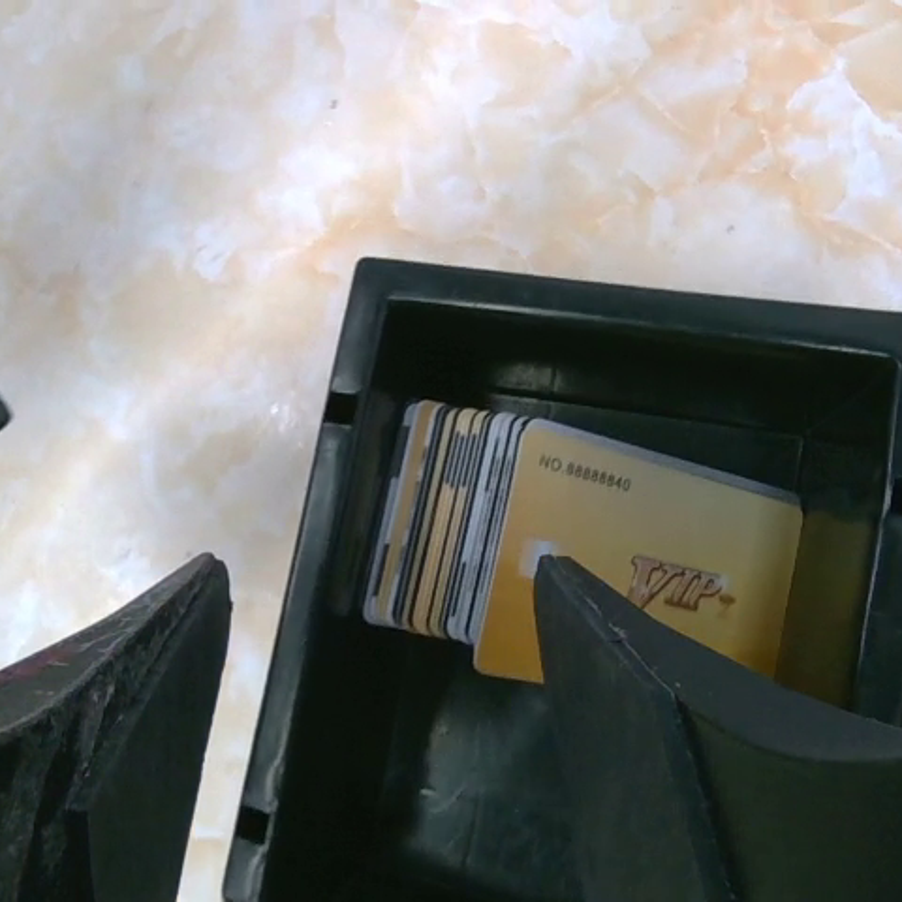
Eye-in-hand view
Question: If the gripper must move away from the tan-yellow card at x=679, y=530, should it shift left or right in this view?
Answer: Left

Question: Would a small rightward shift of the gripper, as seen by the wrist camera, take it away from or toward the tan-yellow card at x=679, y=530?
Answer: Toward

